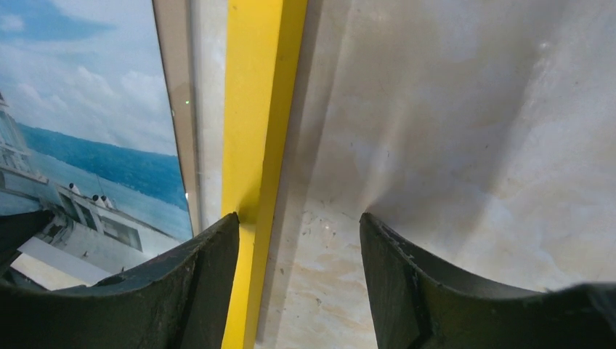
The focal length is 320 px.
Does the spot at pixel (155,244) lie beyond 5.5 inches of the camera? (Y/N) Y
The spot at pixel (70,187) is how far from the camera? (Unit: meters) 0.247 meters
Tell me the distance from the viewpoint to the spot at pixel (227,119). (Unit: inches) 5.1 inches
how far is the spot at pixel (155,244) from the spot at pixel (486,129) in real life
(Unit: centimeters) 22.8 centimeters
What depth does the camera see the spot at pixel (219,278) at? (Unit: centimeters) 10.9 centimeters
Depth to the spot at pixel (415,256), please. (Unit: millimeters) 93 millimeters
